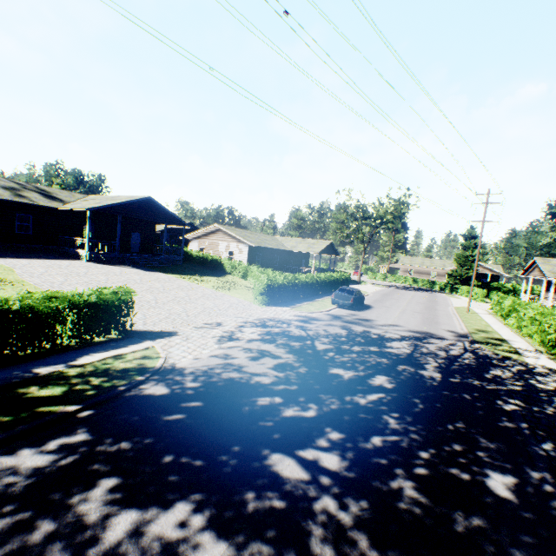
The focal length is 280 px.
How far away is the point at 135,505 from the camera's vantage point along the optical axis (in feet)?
13.4

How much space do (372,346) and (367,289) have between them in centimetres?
2809

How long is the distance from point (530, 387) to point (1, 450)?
15035 mm

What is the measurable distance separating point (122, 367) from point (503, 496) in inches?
362

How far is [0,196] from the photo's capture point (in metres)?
20.9

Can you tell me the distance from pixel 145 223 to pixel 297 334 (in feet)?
87.9

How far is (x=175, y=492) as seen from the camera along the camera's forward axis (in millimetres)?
4359

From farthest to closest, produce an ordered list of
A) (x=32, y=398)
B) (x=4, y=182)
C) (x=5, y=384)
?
(x=4, y=182) → (x=5, y=384) → (x=32, y=398)

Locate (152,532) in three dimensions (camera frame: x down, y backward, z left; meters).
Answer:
(3.41, -3.73, 1.68)

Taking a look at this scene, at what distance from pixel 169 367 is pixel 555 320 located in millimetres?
18941

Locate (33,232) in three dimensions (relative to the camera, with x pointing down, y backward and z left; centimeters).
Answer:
(-389, -2369, 2084)

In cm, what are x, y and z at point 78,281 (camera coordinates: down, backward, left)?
(19, -1720, 1234)

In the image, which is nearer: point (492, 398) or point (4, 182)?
point (492, 398)

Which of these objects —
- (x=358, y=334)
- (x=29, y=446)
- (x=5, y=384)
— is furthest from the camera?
(x=358, y=334)

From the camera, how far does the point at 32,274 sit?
1662 cm

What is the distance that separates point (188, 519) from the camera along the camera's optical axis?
395 centimetres

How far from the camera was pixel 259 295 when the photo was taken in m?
19.4

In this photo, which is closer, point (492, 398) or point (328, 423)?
point (328, 423)

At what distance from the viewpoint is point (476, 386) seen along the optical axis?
9805mm

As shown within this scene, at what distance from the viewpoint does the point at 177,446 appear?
5328 mm

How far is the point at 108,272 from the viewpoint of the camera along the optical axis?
2106 cm

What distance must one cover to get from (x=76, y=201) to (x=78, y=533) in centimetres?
3198

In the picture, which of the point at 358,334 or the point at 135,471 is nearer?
the point at 135,471
